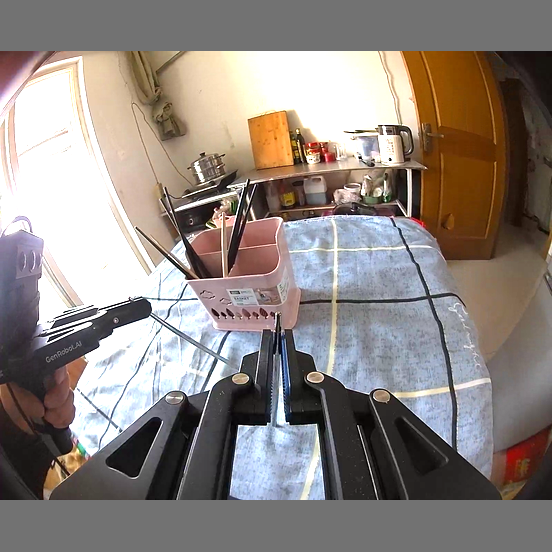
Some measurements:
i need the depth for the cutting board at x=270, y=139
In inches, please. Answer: ~51.4 in.
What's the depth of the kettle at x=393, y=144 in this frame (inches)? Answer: ~32.0 in.
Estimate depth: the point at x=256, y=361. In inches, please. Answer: ~3.7 in.
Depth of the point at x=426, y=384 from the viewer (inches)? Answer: ~7.2 in.
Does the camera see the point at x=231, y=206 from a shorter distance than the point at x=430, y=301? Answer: No.
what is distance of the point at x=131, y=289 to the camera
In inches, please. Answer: ~81.7 in.
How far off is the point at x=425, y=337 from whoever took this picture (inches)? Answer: ~9.1 in.
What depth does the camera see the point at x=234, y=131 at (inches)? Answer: ~53.4 in.
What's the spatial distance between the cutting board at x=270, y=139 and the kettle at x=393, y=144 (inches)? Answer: ~34.7 in.
